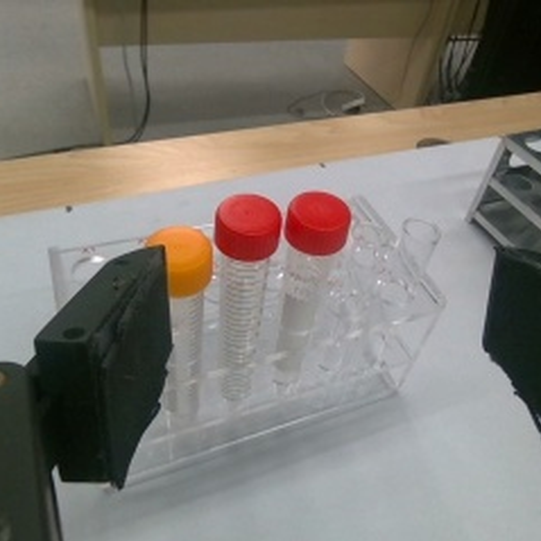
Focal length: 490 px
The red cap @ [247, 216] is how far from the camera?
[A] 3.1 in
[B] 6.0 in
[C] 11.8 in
[B]
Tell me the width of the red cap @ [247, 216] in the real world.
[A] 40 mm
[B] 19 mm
[B]
